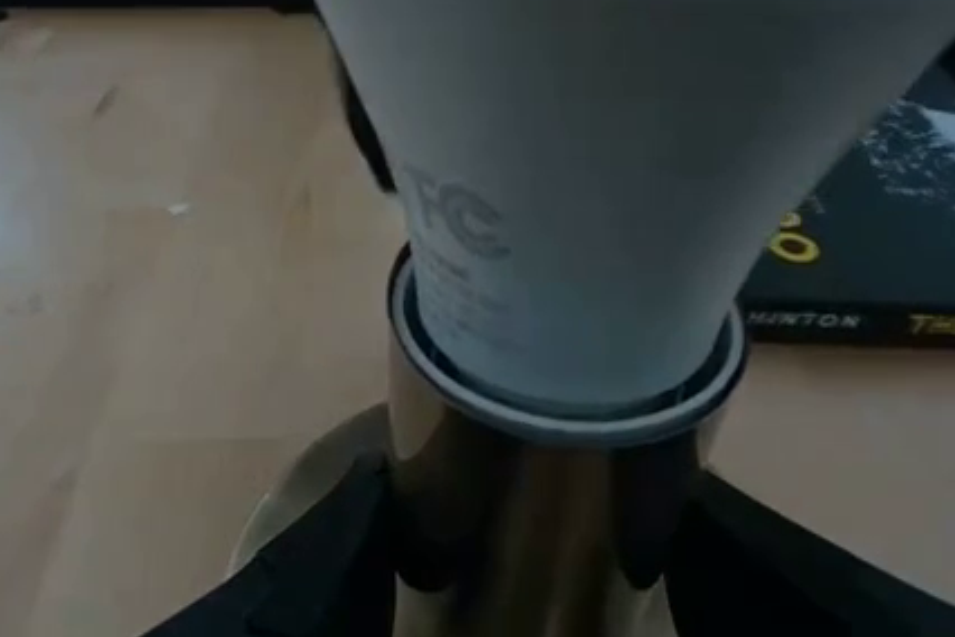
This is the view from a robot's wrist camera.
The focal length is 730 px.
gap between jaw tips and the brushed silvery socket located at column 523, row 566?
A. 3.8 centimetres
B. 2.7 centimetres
B.
